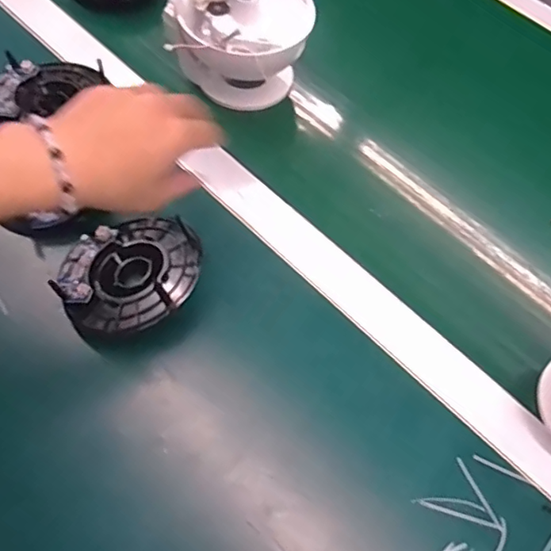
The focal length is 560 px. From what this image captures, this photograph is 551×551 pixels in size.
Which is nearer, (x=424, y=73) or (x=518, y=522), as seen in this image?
(x=518, y=522)

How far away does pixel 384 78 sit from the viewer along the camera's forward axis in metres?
1.048

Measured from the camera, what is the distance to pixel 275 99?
1.782 feet

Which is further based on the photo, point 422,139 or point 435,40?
point 422,139

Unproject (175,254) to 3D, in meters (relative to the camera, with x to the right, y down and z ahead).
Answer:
(-0.072, -0.015, 0.411)

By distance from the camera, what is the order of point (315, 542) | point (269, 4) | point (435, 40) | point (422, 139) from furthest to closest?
point (422, 139), point (435, 40), point (269, 4), point (315, 542)

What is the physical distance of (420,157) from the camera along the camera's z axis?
1.115 metres

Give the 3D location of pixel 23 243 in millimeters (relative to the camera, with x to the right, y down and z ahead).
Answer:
(-196, -25, 451)

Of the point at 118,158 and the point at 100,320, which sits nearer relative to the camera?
the point at 118,158

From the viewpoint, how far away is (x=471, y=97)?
103.7 centimetres

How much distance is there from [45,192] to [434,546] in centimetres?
30.9

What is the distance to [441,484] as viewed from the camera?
363 mm

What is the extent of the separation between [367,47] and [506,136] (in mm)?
319

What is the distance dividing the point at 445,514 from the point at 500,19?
89.5 cm

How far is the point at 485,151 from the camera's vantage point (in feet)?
3.501

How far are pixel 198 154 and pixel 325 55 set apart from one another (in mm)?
672

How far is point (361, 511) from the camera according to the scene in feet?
1.165

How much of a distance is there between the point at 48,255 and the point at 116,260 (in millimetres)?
67

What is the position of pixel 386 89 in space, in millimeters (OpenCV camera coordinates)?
(216, -361, 1064)

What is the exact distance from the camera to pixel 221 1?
1.640ft

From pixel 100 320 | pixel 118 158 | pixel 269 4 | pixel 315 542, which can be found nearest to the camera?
pixel 118 158

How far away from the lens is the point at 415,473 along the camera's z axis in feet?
1.204

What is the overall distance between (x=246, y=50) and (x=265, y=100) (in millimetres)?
75
